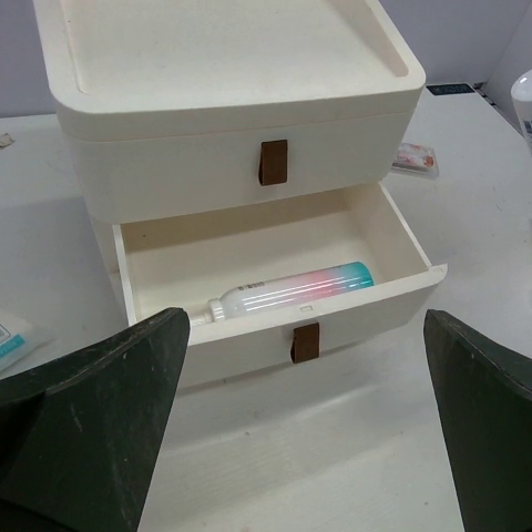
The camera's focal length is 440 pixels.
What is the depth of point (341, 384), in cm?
44.8
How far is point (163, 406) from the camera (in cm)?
12.9
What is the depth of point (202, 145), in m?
0.296
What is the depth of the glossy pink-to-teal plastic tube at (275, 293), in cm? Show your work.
True size: about 13.2 cm
Edge pixels: (218, 306), (371, 273)
Apparent size = sqrt((371 - 218)^2 + (306 - 273)^2) = 157 px
Distance = focal length * true size / apparent size = 440 * 13.2 / 157 = 37.0 cm
